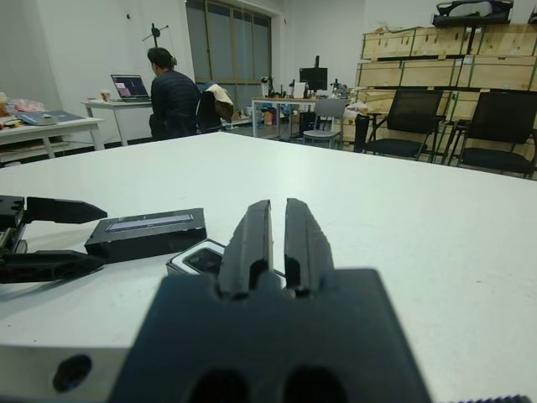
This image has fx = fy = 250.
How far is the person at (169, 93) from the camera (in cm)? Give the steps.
Physical size ~ 41.9 cm
Edge pixels: (151, 94), (200, 92)
Size in pixels = sqrt((200 - 151)**2 + (94 - 92)**2) = 49 px
Depth = focal length * physical size / size in pixels = 250 * 41.9 / 49 = 213.8 cm
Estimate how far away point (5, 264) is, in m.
0.193
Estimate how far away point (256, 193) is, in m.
0.419
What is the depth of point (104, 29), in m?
3.025
